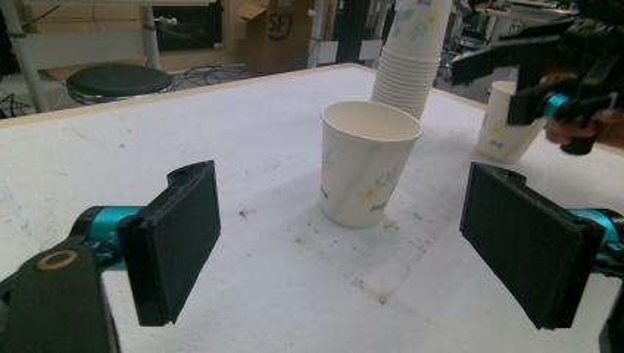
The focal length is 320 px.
The camera is separated from the spot at (11,177) by 25.0 centimetres.
The distance of the spot at (11,177) from the spot at (440,272) is about 33.4 centimetres.
Seen from the camera, the spot at (399,147) lies at a depth of 20.6 centimetres.
Between the spot at (52,88) and the spot at (536,112), the greater distance from the camera belongs to the spot at (52,88).
From the lens, the spot at (65,155) is about 28.3 centimetres away.
Relative to the camera, the spot at (250,80) sits at a depth of 53.0 centimetres.
The range from the camera to the spot at (440,272) is 22.2 centimetres.
The vector from the spot at (65,155) to the spot at (399,147) has a length of 28.7 centimetres.
